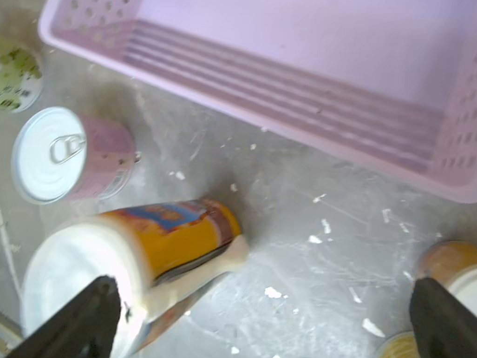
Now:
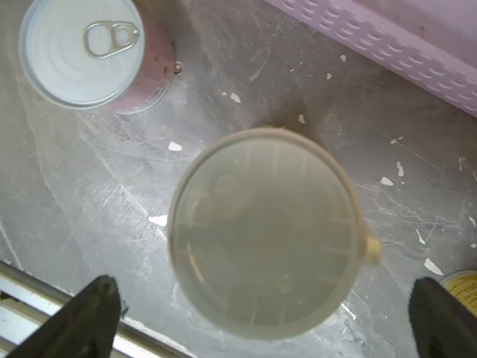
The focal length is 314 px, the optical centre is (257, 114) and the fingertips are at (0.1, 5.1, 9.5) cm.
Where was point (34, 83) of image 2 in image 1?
[20, 188]
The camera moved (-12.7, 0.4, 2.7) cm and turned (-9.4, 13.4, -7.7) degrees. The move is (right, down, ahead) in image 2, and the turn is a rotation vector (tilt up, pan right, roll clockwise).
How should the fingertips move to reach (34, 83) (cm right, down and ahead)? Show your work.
Match in image 1: (20, 188)
Lens distortion: small
With the camera's turn undone = (20, 188) rotated by (9.4, -13.4, 7.7) degrees = (-123, 102)
Shift in x = -123 - 34 = -157 px
Pixels from centre = -123 - 257 = -380 px
Depth = (focal length * move right - pixels from centre * move ahead) / shift = (314 * (-12.7) - (-380) * 2.7) / (-157) = (-3987.8 - (-1026)) / (-157) = -2961.8 / (-157) = 18.9 cm
Right of the camera ≈ -13.5 cm
Down from the camera ≈ -1.7 cm
Offset = (right, down, depth) - fingertips = (-13.5, -1.7, 18.9) - (0.1, 5.1, 9.5) = (-13.6, -6.8, 9.4) cm
Between the fingers? no
